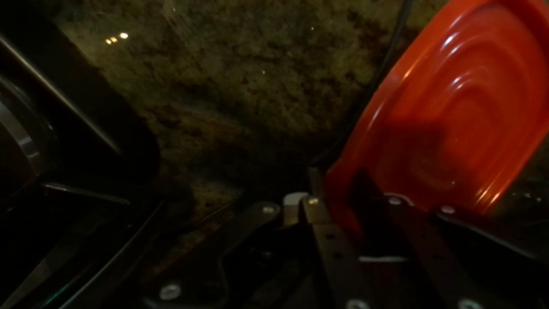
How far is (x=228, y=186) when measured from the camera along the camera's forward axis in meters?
0.27

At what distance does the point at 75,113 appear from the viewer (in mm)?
199

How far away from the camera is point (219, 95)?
9.17 inches

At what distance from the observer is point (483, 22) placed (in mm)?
161

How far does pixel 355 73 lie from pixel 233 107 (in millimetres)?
92

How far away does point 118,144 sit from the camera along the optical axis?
21.2 cm

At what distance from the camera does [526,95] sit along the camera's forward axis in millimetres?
190

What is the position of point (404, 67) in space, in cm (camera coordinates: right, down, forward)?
(6.3, -4.3, 15.5)

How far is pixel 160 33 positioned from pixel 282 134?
0.11m

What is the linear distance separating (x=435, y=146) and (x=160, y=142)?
199 mm

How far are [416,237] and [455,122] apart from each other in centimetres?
11.6

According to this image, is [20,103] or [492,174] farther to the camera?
[492,174]

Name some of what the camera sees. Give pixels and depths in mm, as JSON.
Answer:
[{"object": "lid", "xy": [468, 98], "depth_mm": 180}]

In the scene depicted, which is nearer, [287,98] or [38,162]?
[38,162]

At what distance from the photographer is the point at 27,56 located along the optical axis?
0.19 meters

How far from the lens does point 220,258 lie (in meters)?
0.09

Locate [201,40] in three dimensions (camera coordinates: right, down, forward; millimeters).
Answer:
(-52, -79, 216)

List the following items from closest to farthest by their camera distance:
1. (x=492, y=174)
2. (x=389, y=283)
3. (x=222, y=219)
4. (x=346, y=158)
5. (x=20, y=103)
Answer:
(x=389, y=283), (x=346, y=158), (x=20, y=103), (x=492, y=174), (x=222, y=219)
